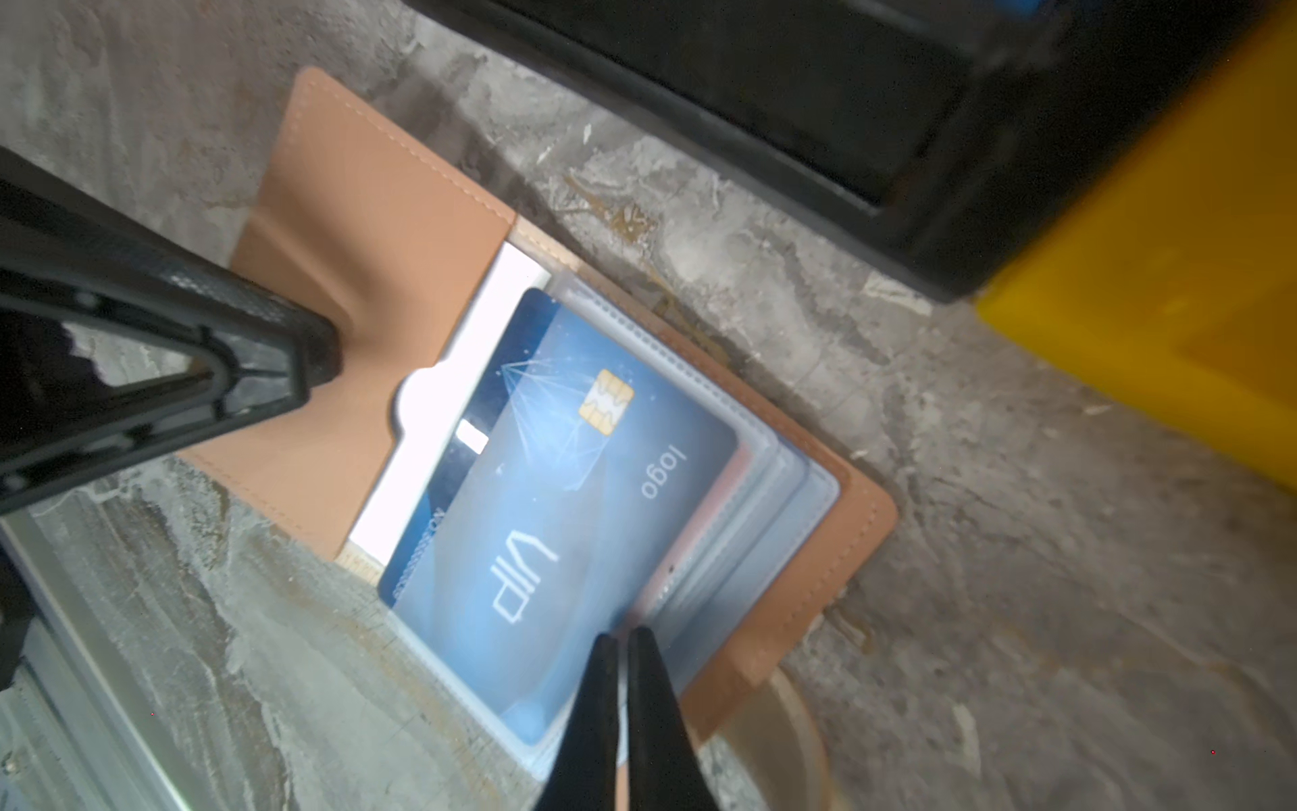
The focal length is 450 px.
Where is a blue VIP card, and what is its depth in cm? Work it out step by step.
Location: (583, 463)
Endpoints: (438, 657), (638, 361)
Size in the image = √((638 − 438)² + (657 − 361)²) = 357 px
Real size ≈ 8.1 cm
Depth = focal length × real size ÷ size in the image = 450 × 8.1 ÷ 357 = 10.2 cm
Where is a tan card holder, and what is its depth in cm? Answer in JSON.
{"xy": [375, 234], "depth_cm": 10.9}
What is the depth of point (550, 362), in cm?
9.6
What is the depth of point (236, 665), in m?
0.161
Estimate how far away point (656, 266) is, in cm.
10.4
